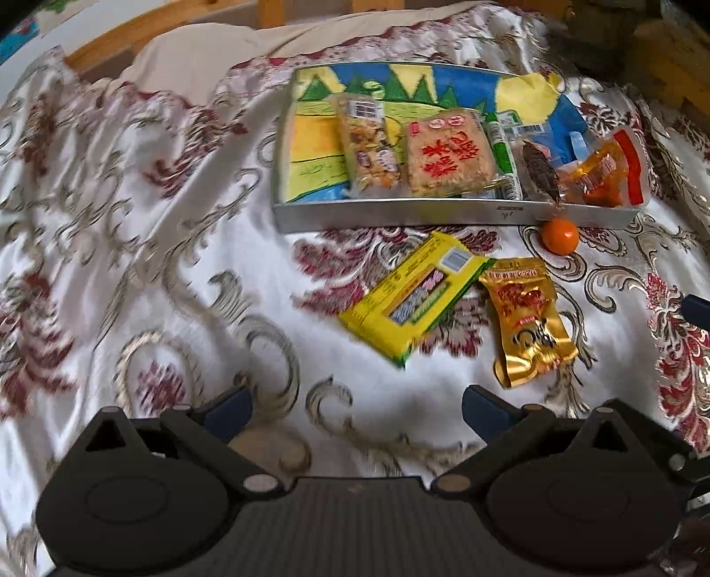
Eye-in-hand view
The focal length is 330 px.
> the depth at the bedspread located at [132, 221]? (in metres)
Roughly 0.237 m.
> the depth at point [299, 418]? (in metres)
Roughly 0.182 m.
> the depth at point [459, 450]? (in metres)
Roughly 0.170 m.
